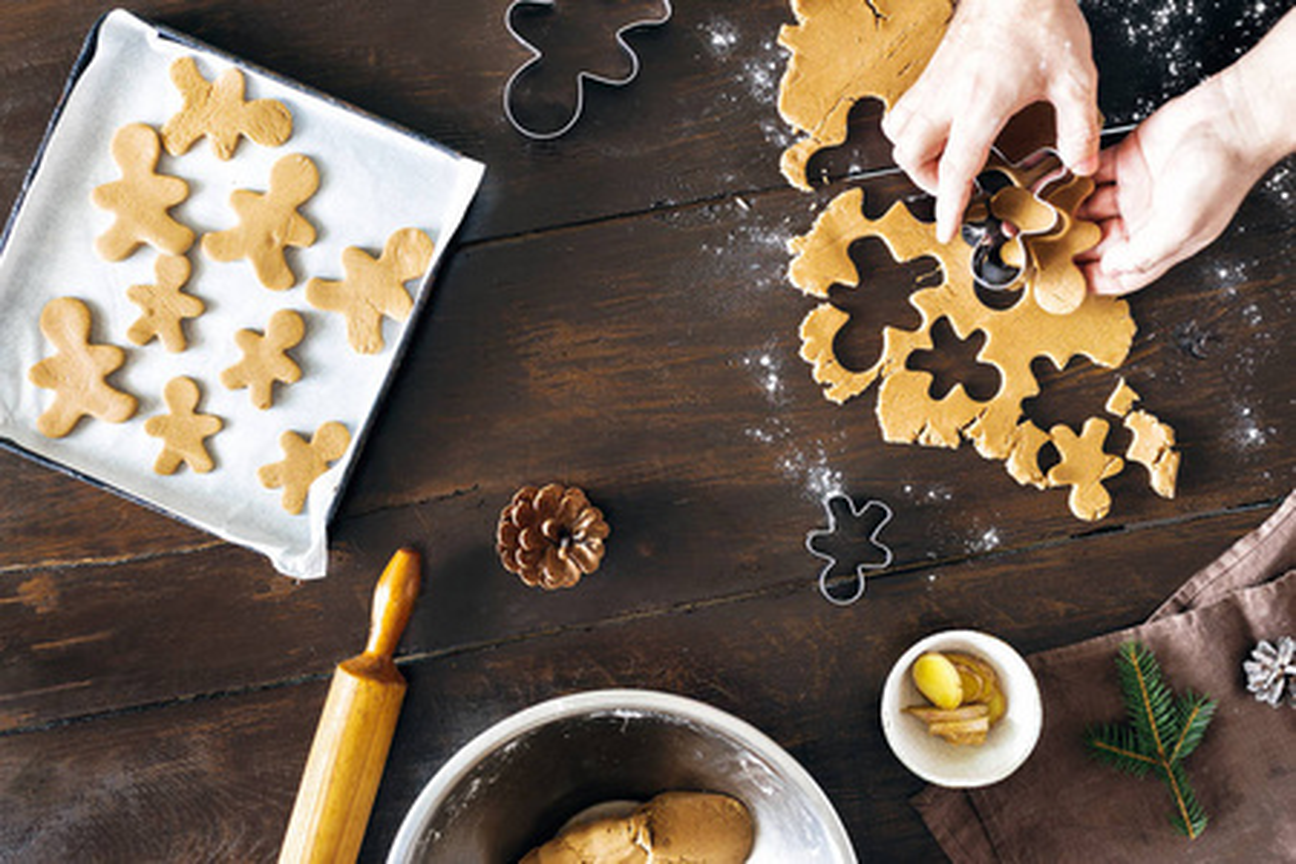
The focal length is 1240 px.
1. How far off is the green pine sprig from whoever took this picture, in millimetres? Leave out the unit.
752
2. Estimate, in the real 3D scene, the distance from the spot at pixel (485, 113) to the gingerbread man cookie located at (76, 372). (Unit: millimetres) Leave out the unit.
295
3. How far does the cookie cutter located at (995, 226) sit from the dough scrap located at (963, 318), in millimetres? Leave out the unit.
59
4. How far back from the lens is the dough scrap located at (963, 318), in millimetres? Leave out the unit.
771
5. Tell me how far it is between the white ceramic bowl located at (946, 753) and the green pine sprig located at (1156, 732). (Unit: millimetres) Leave out the unit.
133
6. What's the distance to the raw gingerbread man dough shape located at (139, 200) from the camera position, in millimetres? Leave out the unit.
754
